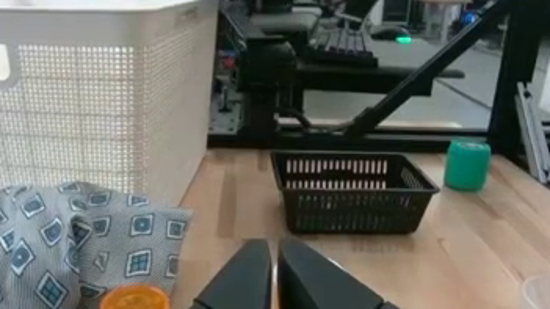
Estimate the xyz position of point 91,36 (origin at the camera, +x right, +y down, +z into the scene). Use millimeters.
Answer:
(-132, -84, 356)

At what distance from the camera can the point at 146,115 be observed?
39.3 centimetres

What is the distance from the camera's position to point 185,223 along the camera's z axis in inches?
14.07

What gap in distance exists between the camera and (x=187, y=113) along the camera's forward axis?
562 millimetres

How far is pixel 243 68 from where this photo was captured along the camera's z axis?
721mm

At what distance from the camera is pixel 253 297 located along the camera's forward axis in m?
0.075

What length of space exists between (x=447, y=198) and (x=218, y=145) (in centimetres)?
34.3

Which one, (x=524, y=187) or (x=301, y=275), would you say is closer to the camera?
(x=301, y=275)

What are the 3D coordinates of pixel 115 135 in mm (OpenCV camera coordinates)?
(-126, -15, 389)

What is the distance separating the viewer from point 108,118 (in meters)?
0.383

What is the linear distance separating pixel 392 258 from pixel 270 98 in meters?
0.346

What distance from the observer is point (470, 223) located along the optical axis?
0.571 meters

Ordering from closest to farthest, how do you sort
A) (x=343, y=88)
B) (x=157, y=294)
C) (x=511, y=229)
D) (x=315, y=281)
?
(x=315, y=281), (x=157, y=294), (x=511, y=229), (x=343, y=88)

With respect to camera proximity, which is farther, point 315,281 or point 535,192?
point 535,192

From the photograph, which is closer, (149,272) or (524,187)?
(149,272)

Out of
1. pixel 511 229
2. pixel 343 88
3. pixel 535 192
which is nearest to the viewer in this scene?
pixel 511 229

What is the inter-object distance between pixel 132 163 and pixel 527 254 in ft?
1.267

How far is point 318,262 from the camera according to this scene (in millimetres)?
91

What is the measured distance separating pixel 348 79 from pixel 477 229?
64.5 cm

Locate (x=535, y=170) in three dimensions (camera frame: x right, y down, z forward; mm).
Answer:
(354, 22, 728)

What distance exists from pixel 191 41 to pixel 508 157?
1.758 feet

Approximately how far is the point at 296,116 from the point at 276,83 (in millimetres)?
105

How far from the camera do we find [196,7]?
52.4 centimetres
